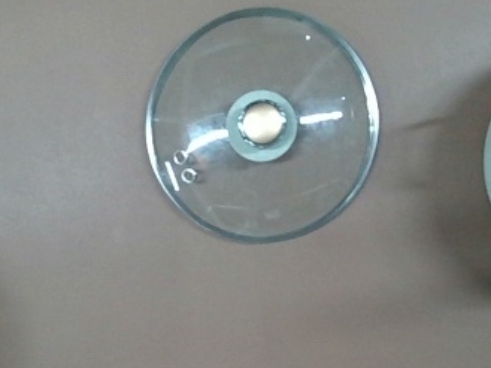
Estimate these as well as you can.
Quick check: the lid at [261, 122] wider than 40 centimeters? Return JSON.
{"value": false}
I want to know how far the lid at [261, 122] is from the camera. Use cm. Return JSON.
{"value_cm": 57.8}
